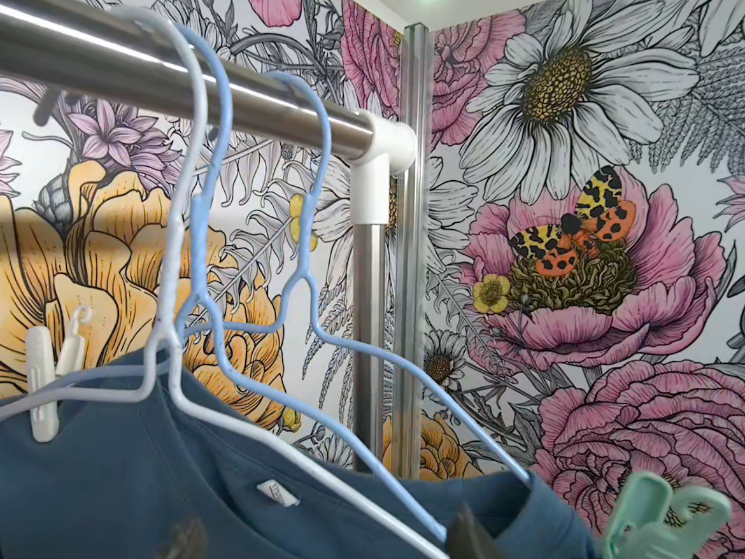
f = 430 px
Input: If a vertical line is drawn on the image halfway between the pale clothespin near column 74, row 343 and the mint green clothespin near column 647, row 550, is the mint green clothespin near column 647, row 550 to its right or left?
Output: right
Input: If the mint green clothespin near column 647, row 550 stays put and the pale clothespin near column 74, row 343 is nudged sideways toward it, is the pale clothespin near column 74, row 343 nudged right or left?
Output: right
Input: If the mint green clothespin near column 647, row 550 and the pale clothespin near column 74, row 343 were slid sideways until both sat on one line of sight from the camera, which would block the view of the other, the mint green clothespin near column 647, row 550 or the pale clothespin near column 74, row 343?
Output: the mint green clothespin
